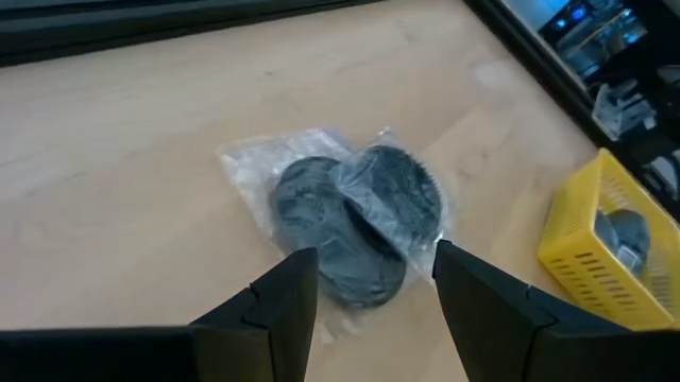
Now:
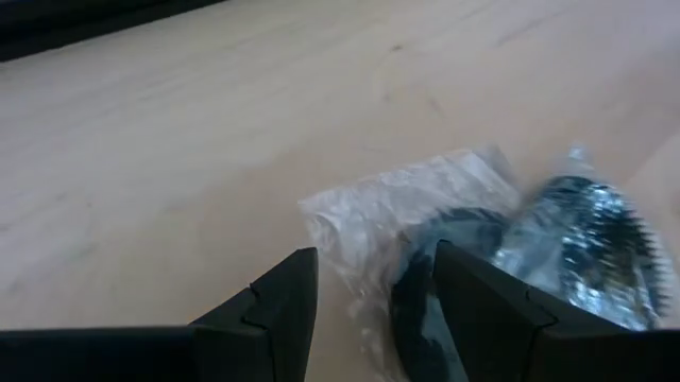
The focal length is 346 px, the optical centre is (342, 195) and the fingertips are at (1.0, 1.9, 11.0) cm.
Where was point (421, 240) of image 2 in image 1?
[292, 171]
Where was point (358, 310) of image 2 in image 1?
[262, 219]
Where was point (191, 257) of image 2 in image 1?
[144, 183]
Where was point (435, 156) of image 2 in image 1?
[297, 130]
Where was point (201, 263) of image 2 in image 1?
[149, 188]
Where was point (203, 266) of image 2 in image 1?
[151, 190]
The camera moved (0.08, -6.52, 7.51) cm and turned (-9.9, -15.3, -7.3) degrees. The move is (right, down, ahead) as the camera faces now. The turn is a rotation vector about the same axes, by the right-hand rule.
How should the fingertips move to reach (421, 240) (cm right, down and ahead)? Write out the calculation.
In image 1: (292, 171)
Lens distortion: small
With the camera's turn undone = (292, 171) rotated by (9.9, 15.3, 7.3) degrees = (392, 109)
Shift in y = 109 - 240 = -131 px
Pixels from centre = 109 - 195 = -86 px
Depth = (focal length * move down - pixels from centre * move ahead) / shift = (346 * (-6.52) - (-86) * 7.51) / (-131) = (-2255.92 - (-645.86)) / (-131) = -1610.06 / (-131) = 12.3 cm
Right of the camera = (x - centre x) * depth / focal length = (421 - 342) * 12.3 / 346 = 2.8 cm
Down from the camera = (y - centre y) * depth / focal length = (240 - 195) * 12.3 / 346 = 1.6 cm
From the fingertips = (right, down, depth) - fingertips = (2.8, 1.6, 12.3) - (1.0, 1.9, 11.0) = (1.8, -0.3, 1.3) cm
Would closing now pinch that exact spot? maybe
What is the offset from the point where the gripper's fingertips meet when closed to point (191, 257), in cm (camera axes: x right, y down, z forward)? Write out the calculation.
In image 1: (144, 183)
Lens distortion: small
With the camera's turn undone = (144, 183) rotated by (9.9, 15.3, 7.3) degrees = (256, 109)
Shift in y = 109 - 257 = -148 px
Pixels from centre = 109 - 195 = -86 px
Depth = (focal length * move down - pixels from centre * move ahead) / shift = (346 * (-6.52) - (-86) * 7.51) / (-148) = (-2255.92 - (-645.86)) / (-148) = -1610.06 / (-148) = 10.9 cm
Right of the camera = (x - centre x) * depth / focal length = (191 - 342) * 10.9 / 346 = -4.8 cm
Down from the camera = (y - centre y) * depth / focal length = (257 - 195) * 10.9 / 346 = 2.0 cm
From the fingertips = (right, down, depth) - fingertips = (-4.8, 2.0, 10.9) - (1.0, 1.9, 11.0) = (-5.8, 0.1, -0.1) cm
Would closing now pinch that exact spot? no
